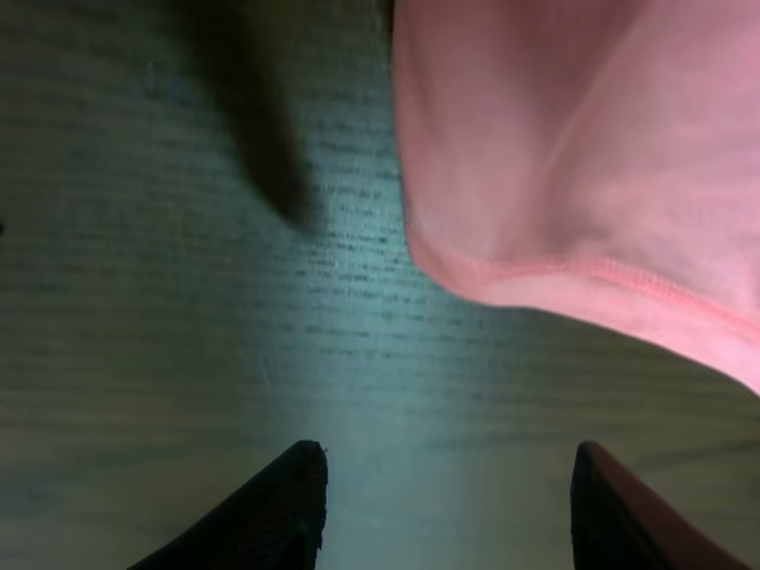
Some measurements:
**Along the line the hand is pointing, how far ahead of the fingertips does the pink fabric @ (670, 151) lie? [cm] Answer in JSON.**
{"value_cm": 3.8}

**Am I supposed to move up or down in my camera frame to point at the pink fabric @ (670, 151)? Answer in JSON.**
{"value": "up"}

**Is the pink fabric @ (670, 151) left or right of the gripper, and by how much? [cm] Answer in JSON. Use signs: + is right.**
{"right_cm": 4.9}

